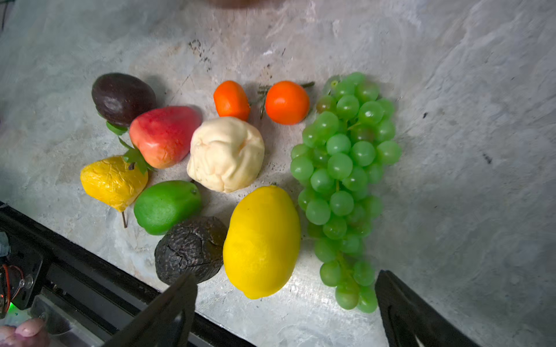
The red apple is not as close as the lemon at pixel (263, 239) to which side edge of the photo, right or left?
right
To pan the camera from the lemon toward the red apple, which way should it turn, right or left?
left
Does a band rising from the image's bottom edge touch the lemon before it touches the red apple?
yes
